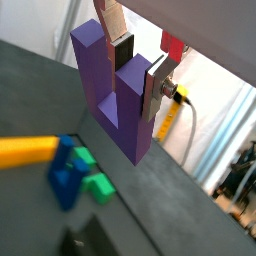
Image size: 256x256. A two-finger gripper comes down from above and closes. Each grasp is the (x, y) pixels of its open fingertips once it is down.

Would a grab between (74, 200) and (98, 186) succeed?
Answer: No

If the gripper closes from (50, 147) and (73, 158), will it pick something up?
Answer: Yes

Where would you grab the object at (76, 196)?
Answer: [[49, 157], [75, 152]]

